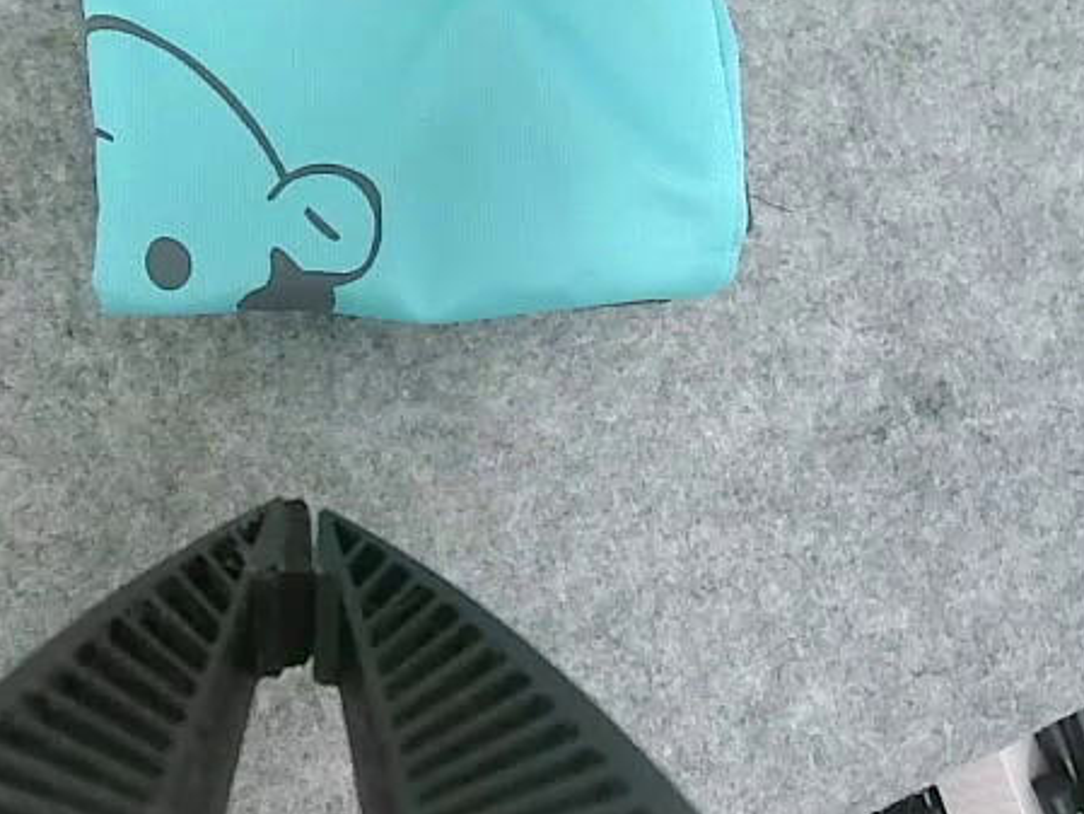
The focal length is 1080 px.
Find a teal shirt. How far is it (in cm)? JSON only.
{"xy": [399, 47], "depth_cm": 25.0}
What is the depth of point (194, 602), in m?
0.115
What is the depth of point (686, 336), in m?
0.298
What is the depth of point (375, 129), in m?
0.242
